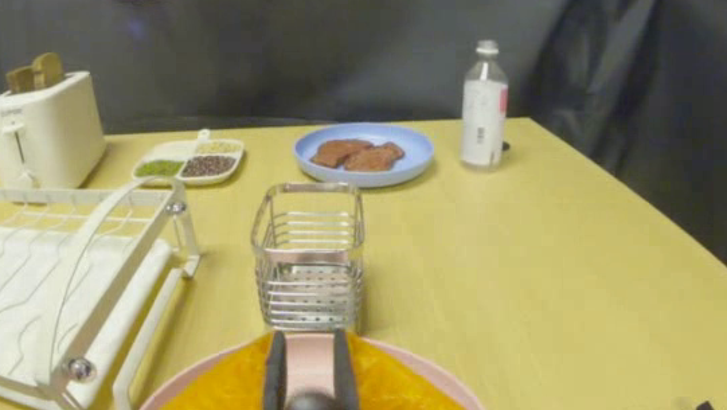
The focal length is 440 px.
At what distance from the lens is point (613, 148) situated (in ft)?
3.229

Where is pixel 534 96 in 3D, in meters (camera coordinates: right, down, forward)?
(0.387, -0.267, 0.904)

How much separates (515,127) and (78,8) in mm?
974

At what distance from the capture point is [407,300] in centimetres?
39.7

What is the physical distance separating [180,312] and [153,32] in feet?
2.394

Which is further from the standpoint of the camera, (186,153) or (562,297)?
(186,153)

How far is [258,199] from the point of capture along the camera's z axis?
56.4 cm

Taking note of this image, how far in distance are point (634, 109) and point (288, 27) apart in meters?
0.875

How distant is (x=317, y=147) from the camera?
68.6cm

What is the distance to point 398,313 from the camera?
38.0 cm

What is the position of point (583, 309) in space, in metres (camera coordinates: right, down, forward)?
(0.207, 0.115, 0.364)

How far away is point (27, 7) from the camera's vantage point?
703 millimetres

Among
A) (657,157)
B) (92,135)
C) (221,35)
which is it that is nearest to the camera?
(92,135)

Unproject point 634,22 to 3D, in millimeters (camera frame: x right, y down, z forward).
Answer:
(659, -463, 805)

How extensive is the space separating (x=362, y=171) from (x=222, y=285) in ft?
0.887

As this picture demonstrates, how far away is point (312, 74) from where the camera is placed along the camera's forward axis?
2.862 ft

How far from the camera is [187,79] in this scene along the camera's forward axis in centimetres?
85.6

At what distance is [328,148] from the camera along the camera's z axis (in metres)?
0.670

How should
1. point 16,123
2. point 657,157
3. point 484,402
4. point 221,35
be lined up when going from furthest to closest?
point 657,157 → point 221,35 → point 16,123 → point 484,402

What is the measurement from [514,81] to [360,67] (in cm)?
33.2

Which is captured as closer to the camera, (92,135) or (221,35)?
(92,135)

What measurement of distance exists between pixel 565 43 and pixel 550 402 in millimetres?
872

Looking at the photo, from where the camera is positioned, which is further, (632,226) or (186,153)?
(186,153)
